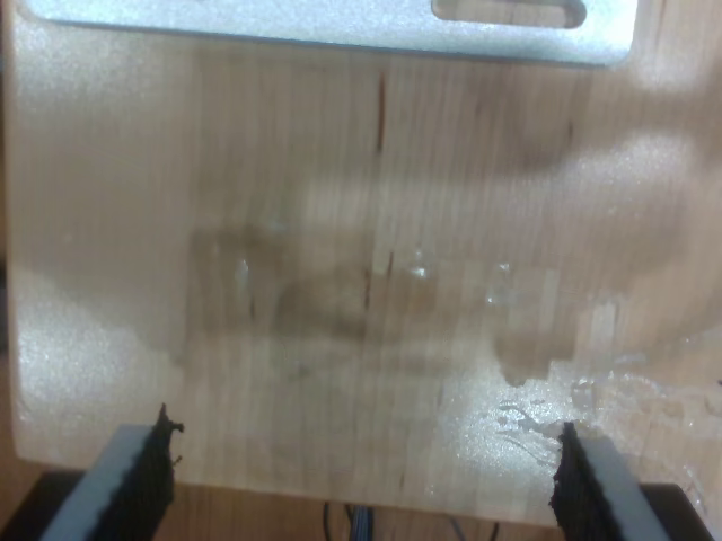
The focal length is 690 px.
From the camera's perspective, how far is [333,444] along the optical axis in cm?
17.9

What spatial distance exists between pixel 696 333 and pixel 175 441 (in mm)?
134

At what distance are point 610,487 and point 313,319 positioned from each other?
0.087 meters

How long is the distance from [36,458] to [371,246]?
0.108 meters

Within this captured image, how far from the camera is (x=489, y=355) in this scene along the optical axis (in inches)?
6.73

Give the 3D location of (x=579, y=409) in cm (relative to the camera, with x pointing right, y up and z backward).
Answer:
(5.3, -3.5, -17.3)

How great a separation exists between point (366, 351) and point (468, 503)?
0.050m

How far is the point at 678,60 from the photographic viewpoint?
5.95 inches

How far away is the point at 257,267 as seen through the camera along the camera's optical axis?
0.555 ft

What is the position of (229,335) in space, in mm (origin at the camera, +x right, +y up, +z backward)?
(-35, -17, -174)

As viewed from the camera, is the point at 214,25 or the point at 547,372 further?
the point at 547,372

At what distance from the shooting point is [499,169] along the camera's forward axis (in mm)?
159

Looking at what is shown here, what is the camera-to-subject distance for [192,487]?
7.40 inches

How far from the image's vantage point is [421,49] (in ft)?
0.493

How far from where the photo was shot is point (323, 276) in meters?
0.169

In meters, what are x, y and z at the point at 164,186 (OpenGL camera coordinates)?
(-0.049, 0.020, -0.165)

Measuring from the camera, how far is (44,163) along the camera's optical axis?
16.5 cm

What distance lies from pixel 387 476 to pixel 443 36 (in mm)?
110

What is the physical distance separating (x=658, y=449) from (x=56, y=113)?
0.551ft
